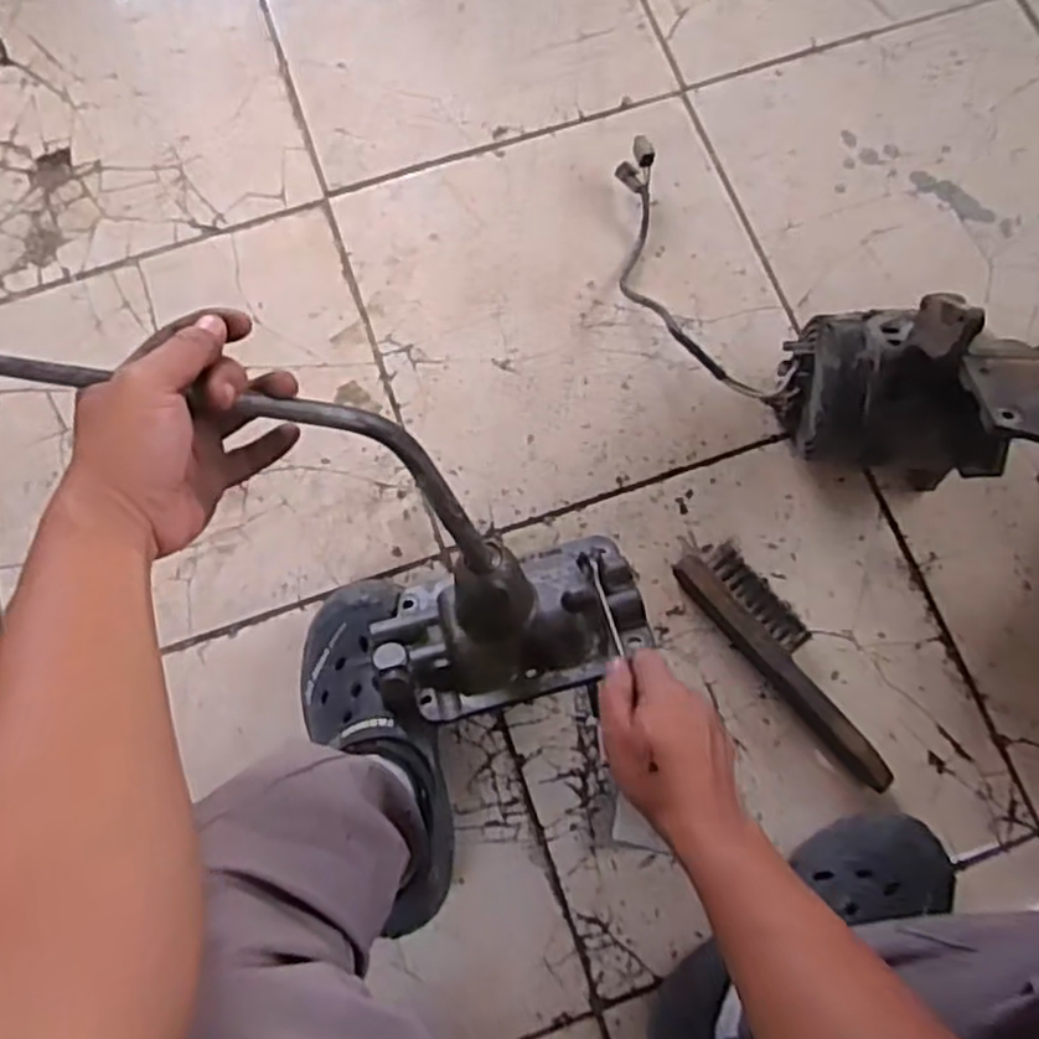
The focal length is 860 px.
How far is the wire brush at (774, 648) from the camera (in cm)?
75.7
